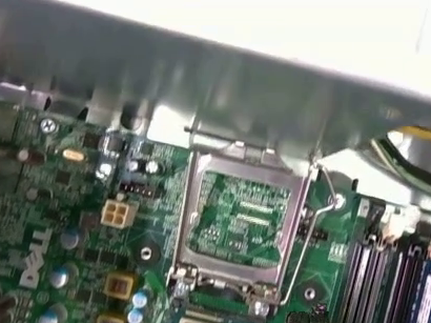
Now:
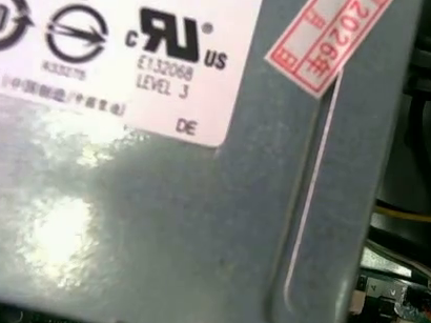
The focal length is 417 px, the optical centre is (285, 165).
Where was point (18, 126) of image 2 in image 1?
out of view
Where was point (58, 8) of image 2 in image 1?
out of view
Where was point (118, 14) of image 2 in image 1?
out of view
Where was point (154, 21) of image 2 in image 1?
out of view
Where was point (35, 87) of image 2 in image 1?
out of view
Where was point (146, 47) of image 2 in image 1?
out of view
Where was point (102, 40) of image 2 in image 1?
out of view
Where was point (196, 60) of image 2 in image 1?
out of view
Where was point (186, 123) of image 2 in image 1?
out of view
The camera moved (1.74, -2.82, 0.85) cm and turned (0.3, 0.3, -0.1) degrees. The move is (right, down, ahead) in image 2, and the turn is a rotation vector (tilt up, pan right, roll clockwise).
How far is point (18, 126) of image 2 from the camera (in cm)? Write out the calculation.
Same point in image 1: out of view, so can't triangulate
Depth by eye ≈ 4.0 cm
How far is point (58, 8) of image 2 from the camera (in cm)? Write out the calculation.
Same point in image 1: out of view, so can't triangulate
Depth by eye ≈ 4.1 cm
